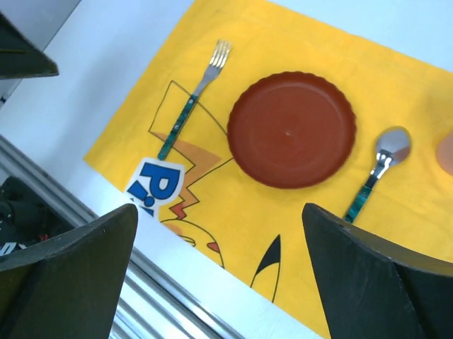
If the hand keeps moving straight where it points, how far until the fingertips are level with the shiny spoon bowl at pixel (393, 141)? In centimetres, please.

About 18.3 centimetres.

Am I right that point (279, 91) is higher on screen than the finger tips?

Yes.

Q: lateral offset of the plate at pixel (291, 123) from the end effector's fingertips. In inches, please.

I'd say 3.9 inches to the right.

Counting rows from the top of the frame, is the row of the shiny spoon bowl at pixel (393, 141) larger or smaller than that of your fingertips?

The row number is smaller for the shiny spoon bowl at pixel (393, 141).

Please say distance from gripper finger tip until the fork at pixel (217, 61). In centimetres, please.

It's 35.9 centimetres.

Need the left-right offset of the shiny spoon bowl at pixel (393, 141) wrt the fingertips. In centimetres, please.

From here, 22.5 centimetres to the right.

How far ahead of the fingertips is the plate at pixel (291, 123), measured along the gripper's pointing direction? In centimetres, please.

I'd say 23.0 centimetres.

